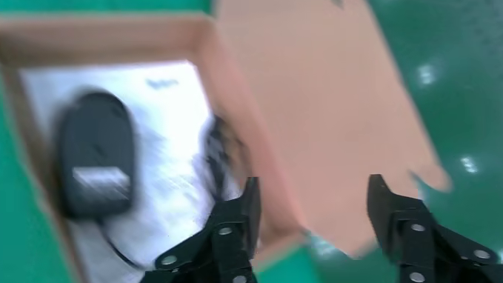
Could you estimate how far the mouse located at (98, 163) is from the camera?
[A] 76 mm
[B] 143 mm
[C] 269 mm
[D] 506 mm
[C] 269 mm
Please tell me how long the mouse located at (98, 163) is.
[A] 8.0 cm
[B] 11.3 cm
[B] 11.3 cm
